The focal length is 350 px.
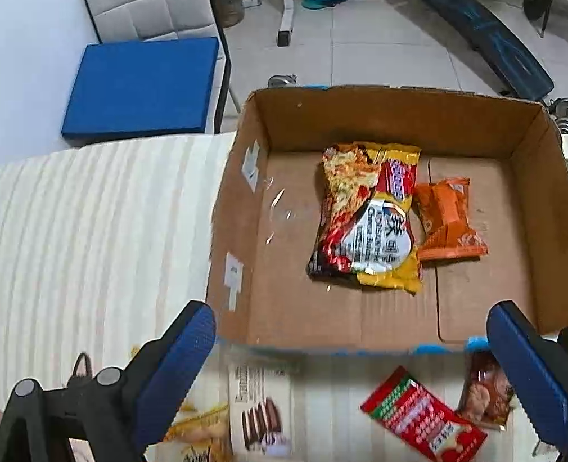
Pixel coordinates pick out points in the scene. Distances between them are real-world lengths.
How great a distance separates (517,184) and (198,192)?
1.312 feet

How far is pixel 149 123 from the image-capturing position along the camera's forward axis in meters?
0.792

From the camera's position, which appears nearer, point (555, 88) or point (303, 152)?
point (303, 152)

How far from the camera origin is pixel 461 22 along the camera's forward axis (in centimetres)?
120.3

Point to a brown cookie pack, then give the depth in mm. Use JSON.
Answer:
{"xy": [485, 390], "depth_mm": 287}

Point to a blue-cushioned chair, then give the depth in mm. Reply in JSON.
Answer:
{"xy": [145, 86], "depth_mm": 815}

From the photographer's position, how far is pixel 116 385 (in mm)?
73

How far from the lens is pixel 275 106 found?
0.351 meters

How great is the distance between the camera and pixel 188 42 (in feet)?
2.777

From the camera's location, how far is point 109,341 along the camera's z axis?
382 millimetres

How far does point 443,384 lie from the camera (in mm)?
306

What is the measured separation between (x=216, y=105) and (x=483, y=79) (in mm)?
1215

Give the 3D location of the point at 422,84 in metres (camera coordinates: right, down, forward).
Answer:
(0.589, -0.641, 1.326)

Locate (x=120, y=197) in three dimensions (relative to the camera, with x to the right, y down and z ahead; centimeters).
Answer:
(-23.7, -4.3, 45.5)

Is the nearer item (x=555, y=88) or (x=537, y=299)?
(x=537, y=299)

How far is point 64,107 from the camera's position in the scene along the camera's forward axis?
79.1 cm

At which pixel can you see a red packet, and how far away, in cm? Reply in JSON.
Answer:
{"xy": [423, 418], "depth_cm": 29.2}

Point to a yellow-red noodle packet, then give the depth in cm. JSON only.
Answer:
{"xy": [370, 227], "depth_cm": 33.0}

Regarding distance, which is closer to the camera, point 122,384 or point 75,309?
point 122,384

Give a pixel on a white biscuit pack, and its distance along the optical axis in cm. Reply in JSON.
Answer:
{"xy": [257, 413], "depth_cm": 32.6}

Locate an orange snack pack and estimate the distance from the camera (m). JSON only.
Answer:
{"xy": [446, 221], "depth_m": 0.314}

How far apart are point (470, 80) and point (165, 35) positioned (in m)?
1.285

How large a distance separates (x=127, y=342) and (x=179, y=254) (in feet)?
0.426
